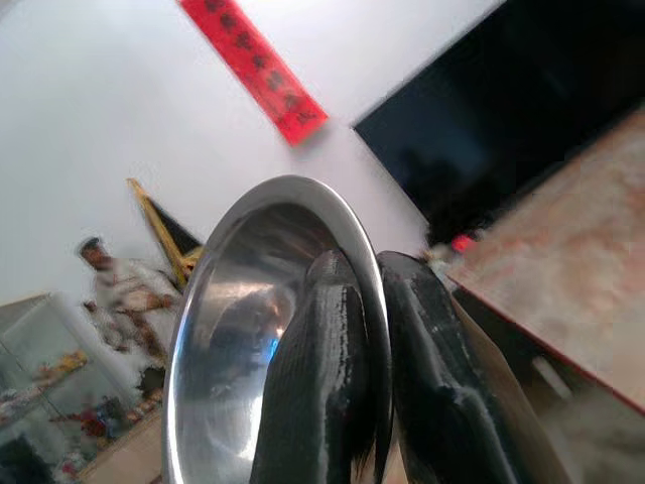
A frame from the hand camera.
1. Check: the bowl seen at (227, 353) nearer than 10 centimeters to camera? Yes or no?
no
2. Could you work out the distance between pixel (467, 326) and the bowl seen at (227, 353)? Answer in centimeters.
12.7 centimeters
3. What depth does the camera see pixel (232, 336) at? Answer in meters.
0.175 meters
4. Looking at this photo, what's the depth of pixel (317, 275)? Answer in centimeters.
8.2 centimeters
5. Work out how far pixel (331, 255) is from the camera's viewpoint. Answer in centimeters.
9.3 centimeters
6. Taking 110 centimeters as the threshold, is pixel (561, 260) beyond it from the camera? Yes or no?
no
